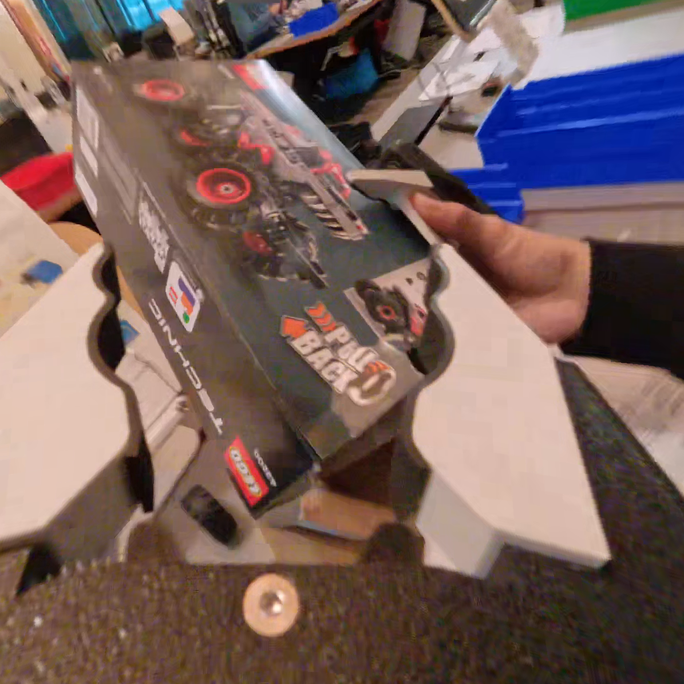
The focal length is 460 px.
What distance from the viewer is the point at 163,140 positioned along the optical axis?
8.87 inches

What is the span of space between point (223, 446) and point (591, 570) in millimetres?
186

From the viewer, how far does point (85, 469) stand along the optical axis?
65 millimetres

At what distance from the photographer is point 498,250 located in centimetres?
28.0

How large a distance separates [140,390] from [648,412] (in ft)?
1.405

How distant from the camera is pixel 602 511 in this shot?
0.073m

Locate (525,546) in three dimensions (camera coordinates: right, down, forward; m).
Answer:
(0.023, 0.026, 0.067)

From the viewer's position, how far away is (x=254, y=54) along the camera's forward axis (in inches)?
118.10

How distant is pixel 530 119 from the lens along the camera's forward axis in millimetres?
828

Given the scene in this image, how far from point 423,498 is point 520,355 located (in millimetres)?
37

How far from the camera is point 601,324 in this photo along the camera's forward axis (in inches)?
11.77

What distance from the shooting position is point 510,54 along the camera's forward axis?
1077 mm

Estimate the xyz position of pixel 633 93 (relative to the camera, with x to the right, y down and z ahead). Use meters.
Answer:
(0.442, -0.392, 0.749)

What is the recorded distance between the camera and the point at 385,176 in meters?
0.239

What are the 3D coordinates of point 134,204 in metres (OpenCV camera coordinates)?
(-0.112, -0.074, 0.226)

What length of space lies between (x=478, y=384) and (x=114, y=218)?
245 millimetres
